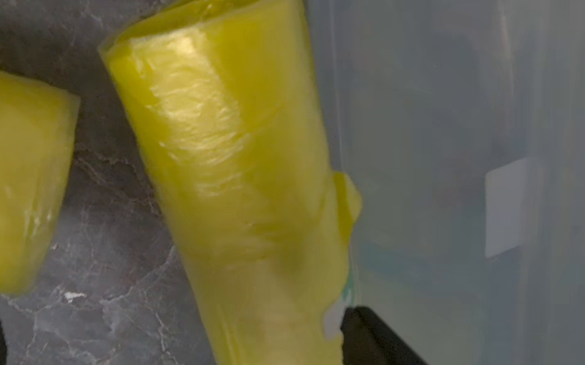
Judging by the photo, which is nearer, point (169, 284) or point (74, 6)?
point (74, 6)

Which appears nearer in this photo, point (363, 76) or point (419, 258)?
point (363, 76)

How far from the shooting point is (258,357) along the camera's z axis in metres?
0.127

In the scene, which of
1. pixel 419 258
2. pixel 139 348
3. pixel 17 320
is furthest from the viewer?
pixel 419 258

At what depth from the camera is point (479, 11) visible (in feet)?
0.602

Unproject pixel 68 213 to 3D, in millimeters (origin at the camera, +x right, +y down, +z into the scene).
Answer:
(-76, 11, 130)

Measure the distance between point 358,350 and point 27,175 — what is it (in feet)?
0.246

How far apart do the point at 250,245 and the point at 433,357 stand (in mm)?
166

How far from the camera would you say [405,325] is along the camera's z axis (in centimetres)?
22.7

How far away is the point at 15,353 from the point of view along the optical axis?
0.139 m

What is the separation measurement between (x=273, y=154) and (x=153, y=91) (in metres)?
0.032

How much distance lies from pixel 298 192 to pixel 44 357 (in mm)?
115

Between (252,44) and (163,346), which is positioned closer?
(252,44)

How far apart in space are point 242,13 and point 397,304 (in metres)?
0.167

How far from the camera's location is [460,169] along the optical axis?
0.683ft

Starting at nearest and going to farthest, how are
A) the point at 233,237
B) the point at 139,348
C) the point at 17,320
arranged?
the point at 233,237, the point at 17,320, the point at 139,348

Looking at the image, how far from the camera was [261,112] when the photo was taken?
3.77 inches

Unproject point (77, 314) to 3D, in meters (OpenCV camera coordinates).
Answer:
(-0.079, 0.047, 0.145)

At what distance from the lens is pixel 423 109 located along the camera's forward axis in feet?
0.614

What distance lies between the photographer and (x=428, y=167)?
19.9cm

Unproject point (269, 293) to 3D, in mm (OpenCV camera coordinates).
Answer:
(-7, 27, 116)

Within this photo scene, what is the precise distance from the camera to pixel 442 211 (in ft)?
0.696

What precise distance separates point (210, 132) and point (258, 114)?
0.038 ft
